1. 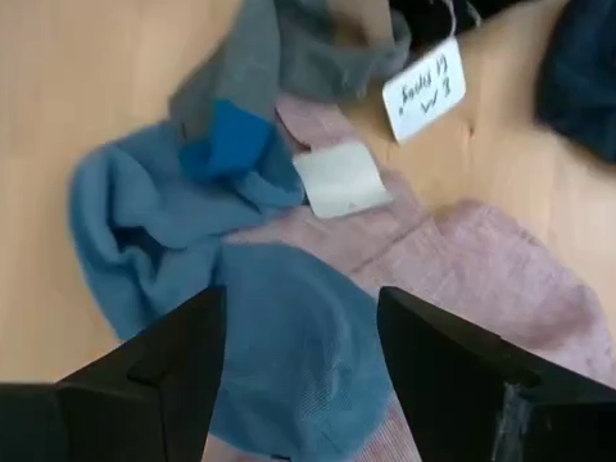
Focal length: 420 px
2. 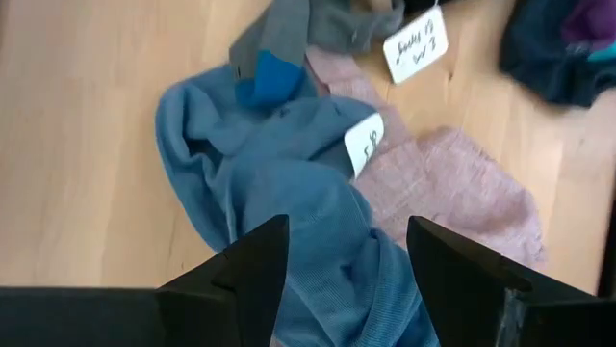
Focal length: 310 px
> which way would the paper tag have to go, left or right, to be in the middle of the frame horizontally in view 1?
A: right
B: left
B: left
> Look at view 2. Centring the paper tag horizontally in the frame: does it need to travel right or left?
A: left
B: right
A: left
